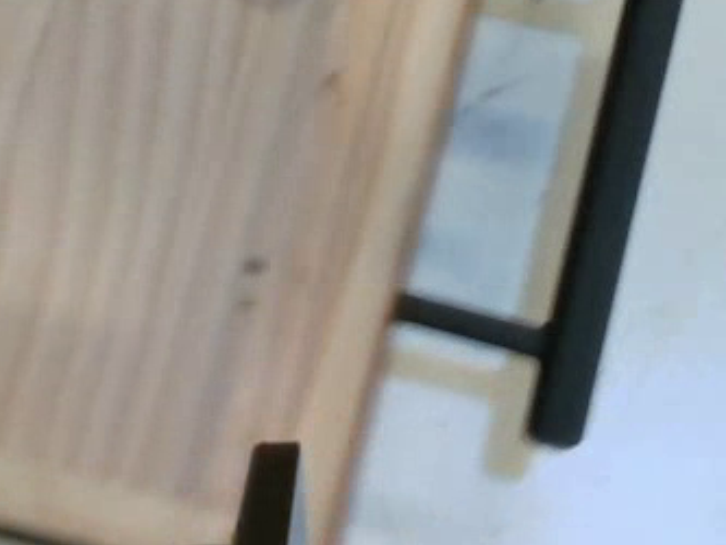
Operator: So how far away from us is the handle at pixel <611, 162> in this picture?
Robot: Approx. 34.9 cm
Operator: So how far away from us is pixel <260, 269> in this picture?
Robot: Approx. 40.5 cm
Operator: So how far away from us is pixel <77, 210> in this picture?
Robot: Approx. 41.1 cm
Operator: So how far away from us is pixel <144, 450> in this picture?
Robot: Approx. 39.7 cm
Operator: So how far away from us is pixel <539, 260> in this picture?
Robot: Approx. 42.0 cm
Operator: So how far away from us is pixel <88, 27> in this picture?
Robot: Approx. 42.2 cm
